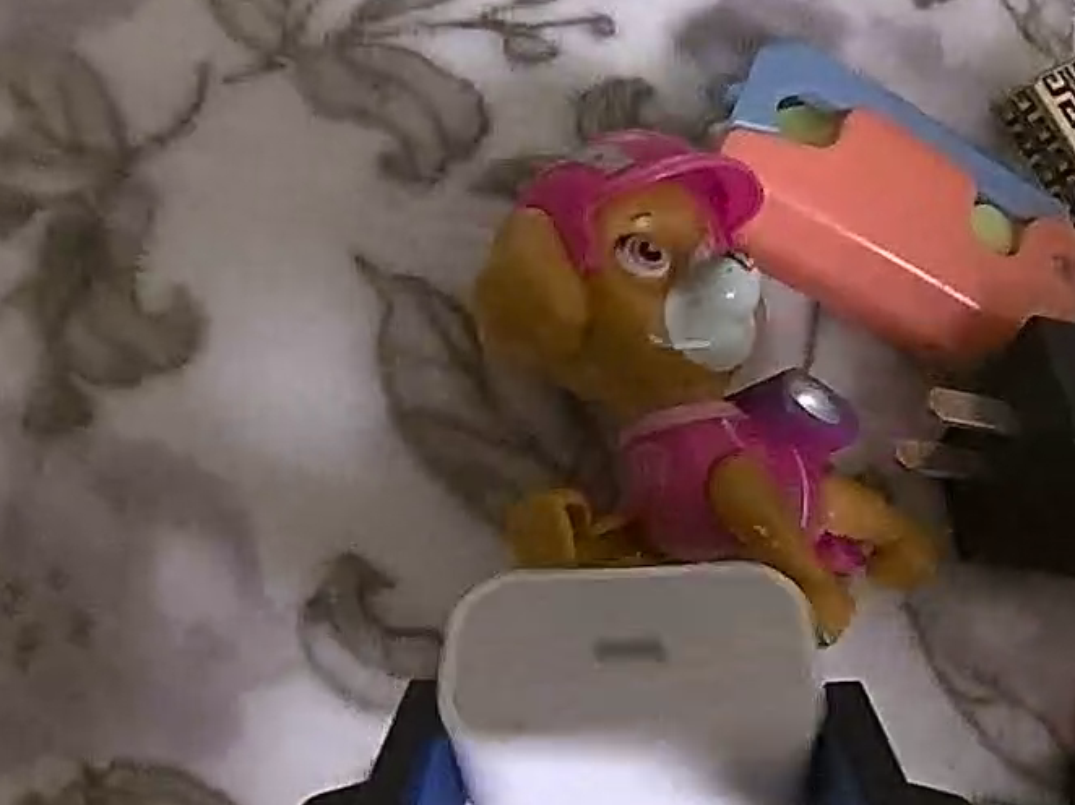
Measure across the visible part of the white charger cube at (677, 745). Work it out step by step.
True size ≈ 3.8 cm
Edge pixels: (457, 756), (814, 739)
Size in pixels = sqrt((814 - 457)^2 + (756 - 739)^2) = 357 px
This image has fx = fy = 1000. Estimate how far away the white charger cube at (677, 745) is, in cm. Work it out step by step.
Distance from the camera = focal length * true size / size in pixels = 1000 * 3.8 / 357 = 10.6 cm
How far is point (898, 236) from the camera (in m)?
0.150
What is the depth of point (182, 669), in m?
0.133
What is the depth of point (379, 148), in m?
0.152
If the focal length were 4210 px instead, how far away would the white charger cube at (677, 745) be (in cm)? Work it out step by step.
Distance from the camera = focal length * true size / size in pixels = 4210 * 3.8 / 357 = 44.8 cm
